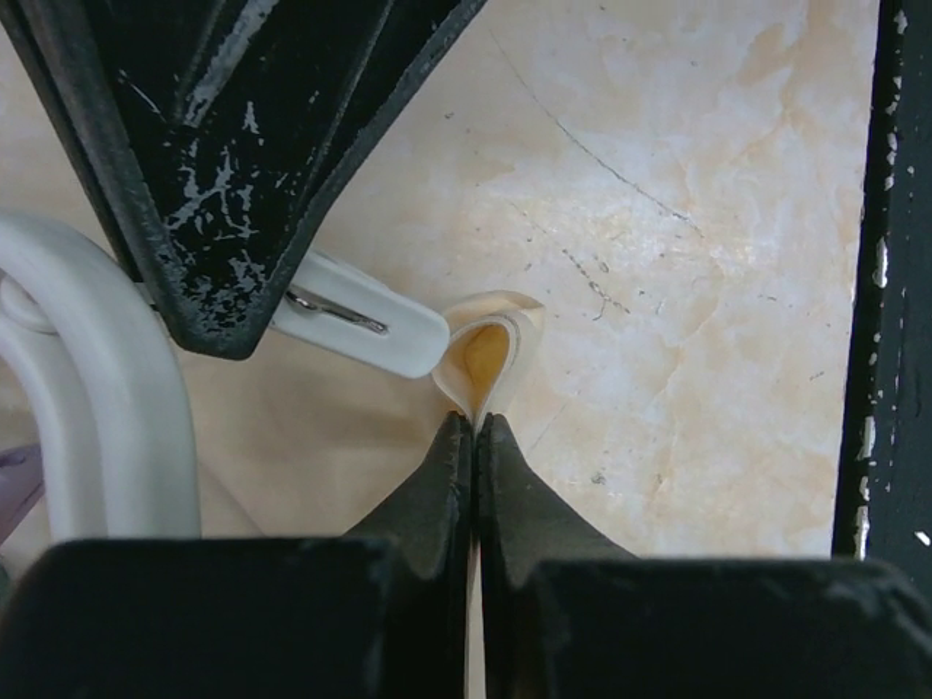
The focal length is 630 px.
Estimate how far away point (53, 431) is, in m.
0.086
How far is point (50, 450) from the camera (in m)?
0.086
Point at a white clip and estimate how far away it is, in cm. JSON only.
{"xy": [341, 312], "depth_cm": 11.5}
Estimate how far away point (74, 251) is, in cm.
8.5
